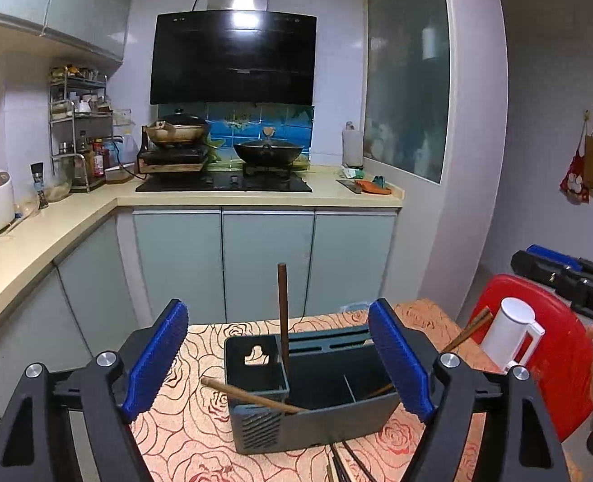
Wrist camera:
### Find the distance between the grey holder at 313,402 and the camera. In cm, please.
30.6 centimetres

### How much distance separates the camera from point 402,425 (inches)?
13.0 inches

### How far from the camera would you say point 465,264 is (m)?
1.012 metres

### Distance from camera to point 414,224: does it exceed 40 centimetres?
yep

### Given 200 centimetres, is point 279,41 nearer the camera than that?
yep

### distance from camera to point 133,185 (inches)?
42.8 inches

